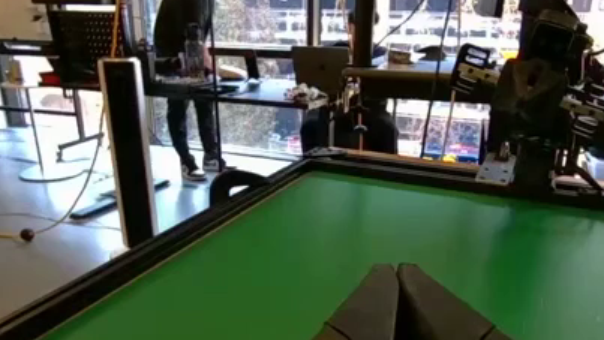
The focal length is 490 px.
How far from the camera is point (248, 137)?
354.7 cm

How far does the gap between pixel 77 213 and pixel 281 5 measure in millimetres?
1889

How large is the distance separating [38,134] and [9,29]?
2.481 feet

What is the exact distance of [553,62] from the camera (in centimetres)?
52.1

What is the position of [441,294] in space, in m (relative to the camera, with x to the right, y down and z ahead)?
(0.025, 0.022, 0.084)

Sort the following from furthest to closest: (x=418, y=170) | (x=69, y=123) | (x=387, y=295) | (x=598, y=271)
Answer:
(x=69, y=123) → (x=418, y=170) → (x=598, y=271) → (x=387, y=295)

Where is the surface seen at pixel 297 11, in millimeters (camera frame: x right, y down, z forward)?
(-20, -1082, 3407)

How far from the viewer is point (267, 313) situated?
0.43 meters

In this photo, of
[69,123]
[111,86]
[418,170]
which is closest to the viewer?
[418,170]

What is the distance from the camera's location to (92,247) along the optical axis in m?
2.66

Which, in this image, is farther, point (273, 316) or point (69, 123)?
point (69, 123)

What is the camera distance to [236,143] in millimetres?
3591

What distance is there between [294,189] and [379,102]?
0.53 metres

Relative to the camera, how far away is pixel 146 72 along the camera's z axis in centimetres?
245.8

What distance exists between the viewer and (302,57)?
2512 mm

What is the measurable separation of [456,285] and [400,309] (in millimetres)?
426

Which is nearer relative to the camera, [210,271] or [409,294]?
[409,294]

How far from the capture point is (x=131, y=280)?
19.46 inches

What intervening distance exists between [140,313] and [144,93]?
6.919 feet

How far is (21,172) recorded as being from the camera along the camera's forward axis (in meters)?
3.84

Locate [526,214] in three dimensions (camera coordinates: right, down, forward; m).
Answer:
(0.315, 0.062, 0.647)

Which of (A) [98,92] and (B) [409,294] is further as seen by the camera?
(A) [98,92]

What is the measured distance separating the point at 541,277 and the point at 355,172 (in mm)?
390
